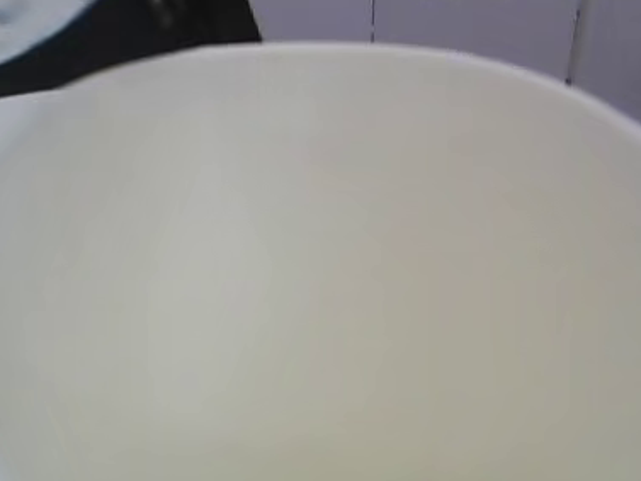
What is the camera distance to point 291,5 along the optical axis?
5.588ft

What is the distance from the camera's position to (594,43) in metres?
1.840

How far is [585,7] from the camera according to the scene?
5.854 feet

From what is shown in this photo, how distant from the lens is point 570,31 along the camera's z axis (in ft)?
5.944

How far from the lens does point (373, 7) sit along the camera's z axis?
1.724 m

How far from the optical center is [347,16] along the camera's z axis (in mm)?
1731

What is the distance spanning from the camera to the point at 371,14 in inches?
68.24

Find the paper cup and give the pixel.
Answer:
[361,357]
